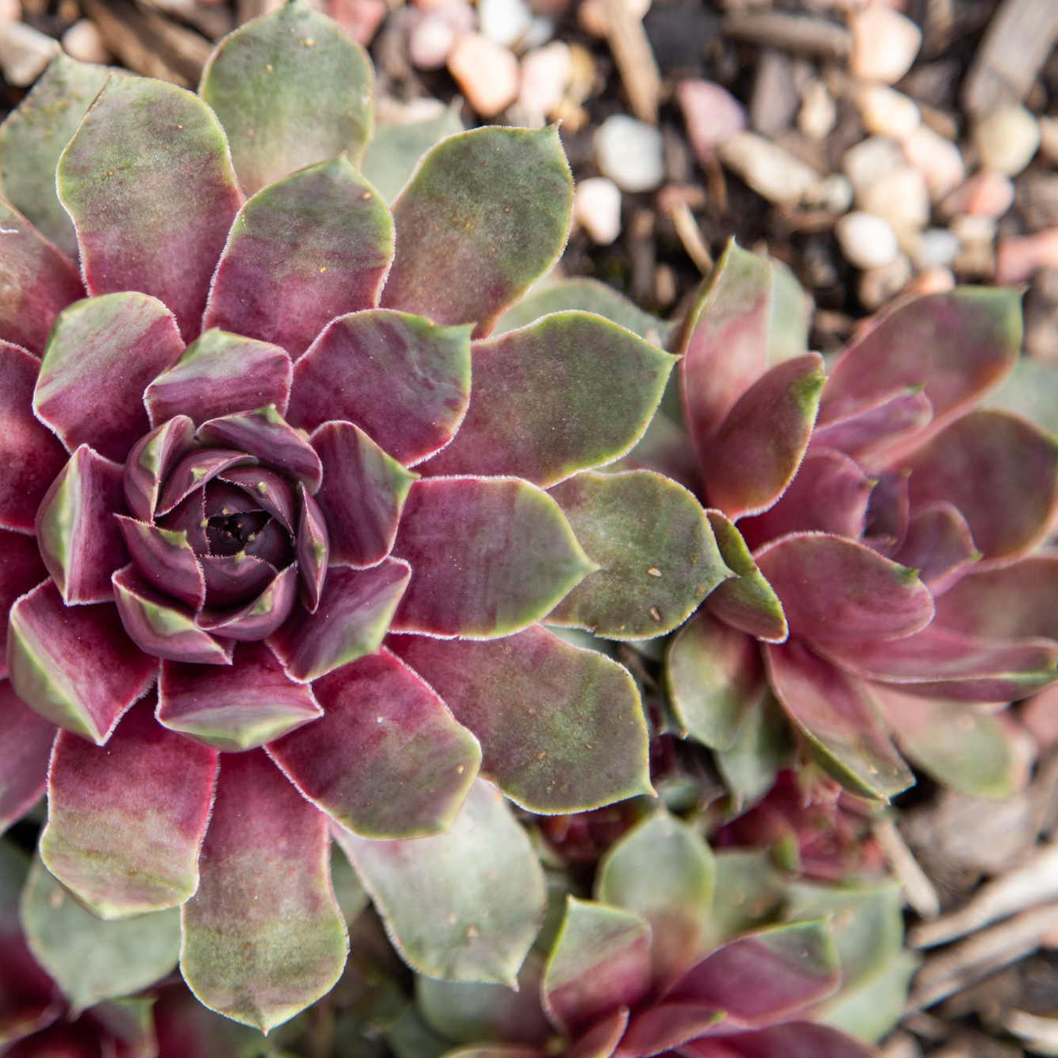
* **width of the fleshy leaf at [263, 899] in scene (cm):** 1.4
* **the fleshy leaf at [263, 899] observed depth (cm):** 13.0
